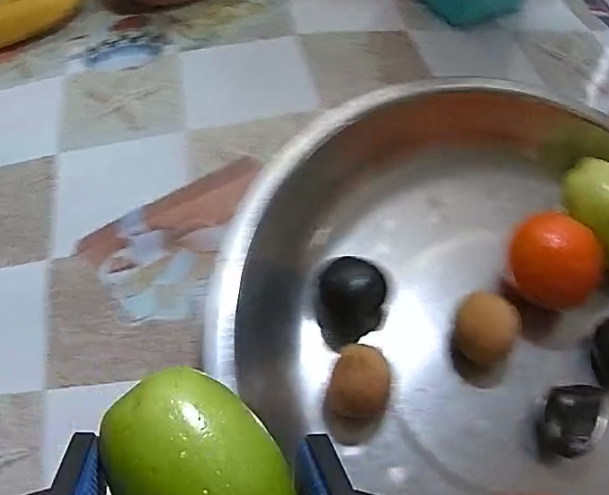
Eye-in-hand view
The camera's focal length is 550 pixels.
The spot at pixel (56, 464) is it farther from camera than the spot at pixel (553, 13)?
no
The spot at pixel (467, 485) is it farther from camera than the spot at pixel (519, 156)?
no
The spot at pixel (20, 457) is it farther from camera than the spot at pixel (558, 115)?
no
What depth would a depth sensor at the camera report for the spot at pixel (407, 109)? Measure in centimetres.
22.9 cm
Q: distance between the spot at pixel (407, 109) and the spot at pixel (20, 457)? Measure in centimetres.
21.3 cm
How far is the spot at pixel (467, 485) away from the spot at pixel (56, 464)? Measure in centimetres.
15.4 cm
